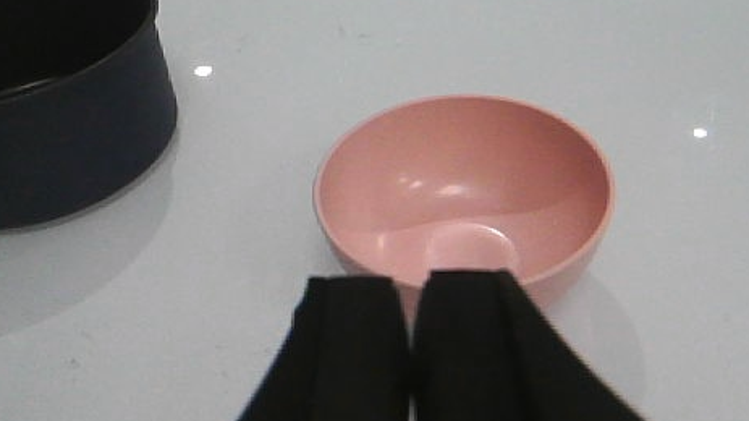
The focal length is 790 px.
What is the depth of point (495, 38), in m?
0.571
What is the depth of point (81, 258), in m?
0.416
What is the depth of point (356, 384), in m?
0.085
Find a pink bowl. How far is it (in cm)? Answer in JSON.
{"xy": [445, 182], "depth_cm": 41.4}
